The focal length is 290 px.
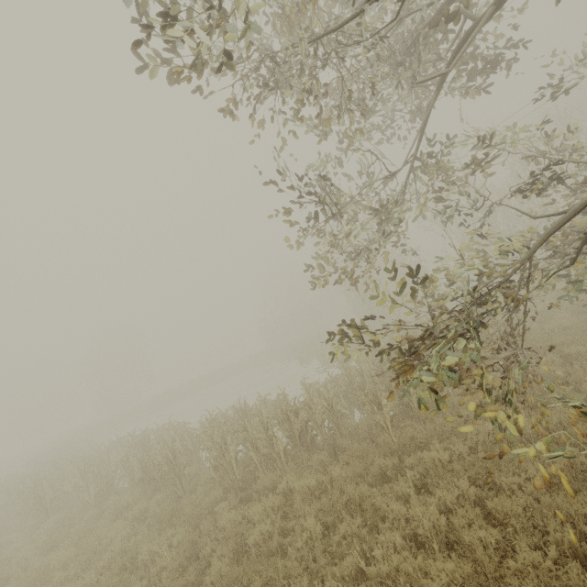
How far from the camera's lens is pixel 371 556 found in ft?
15.5

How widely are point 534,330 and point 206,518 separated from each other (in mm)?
12442

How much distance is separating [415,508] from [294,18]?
764cm

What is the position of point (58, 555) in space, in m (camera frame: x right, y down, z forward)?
(-6.50, 7.24, 8.11)

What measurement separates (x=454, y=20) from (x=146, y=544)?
11605 millimetres

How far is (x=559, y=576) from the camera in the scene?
3.48m

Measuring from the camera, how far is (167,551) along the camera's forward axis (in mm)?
6711

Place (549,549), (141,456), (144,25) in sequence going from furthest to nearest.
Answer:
(141,456) → (549,549) → (144,25)

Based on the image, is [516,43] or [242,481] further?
[242,481]

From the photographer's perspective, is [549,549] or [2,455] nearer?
[549,549]

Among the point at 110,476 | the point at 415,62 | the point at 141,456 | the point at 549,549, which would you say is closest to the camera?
the point at 549,549

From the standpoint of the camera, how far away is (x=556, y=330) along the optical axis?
10.1 m

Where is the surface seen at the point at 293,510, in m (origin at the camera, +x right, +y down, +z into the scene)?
(0.01, 4.73, 6.40)

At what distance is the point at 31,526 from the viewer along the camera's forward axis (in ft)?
39.4

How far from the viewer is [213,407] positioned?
85.7ft

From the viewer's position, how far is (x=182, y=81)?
10.2ft

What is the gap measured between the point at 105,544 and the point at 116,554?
0.89 metres

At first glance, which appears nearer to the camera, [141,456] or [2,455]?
[141,456]

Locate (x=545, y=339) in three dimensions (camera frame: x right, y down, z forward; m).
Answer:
(8.04, 1.48, 9.38)
